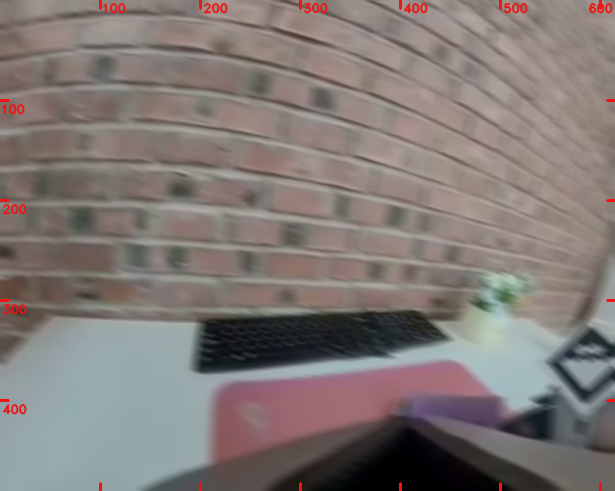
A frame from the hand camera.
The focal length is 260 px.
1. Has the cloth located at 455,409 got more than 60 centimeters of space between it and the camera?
nope
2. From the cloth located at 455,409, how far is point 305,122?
~48.4 centimeters
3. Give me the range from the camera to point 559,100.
Approximately 51.3 centimeters.
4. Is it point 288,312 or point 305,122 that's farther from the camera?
Point 288,312 is the more distant one.
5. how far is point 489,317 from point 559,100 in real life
That's roughly 68.8 centimeters.
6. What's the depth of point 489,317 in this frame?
About 46.0 centimeters from the camera.
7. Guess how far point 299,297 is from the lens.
Maybe 52.5 centimeters.
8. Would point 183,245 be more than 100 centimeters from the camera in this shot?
nope
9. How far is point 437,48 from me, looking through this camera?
It's roughly 44.6 centimeters from the lens.
